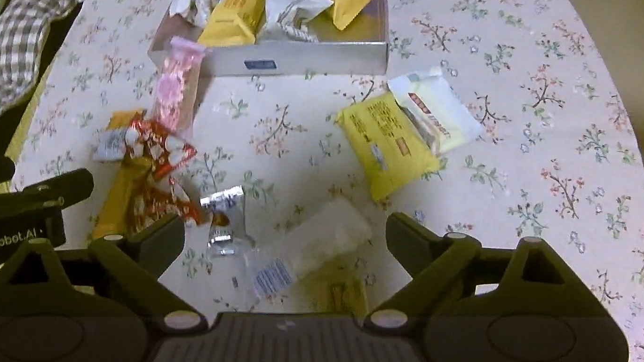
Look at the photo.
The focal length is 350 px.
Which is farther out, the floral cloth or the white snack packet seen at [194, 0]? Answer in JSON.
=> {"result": "white snack packet"}
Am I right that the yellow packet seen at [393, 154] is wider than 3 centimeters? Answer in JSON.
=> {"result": true}
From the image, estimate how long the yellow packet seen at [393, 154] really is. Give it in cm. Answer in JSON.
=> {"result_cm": 7.8}
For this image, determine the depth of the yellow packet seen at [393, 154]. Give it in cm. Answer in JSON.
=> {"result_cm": 26.5}
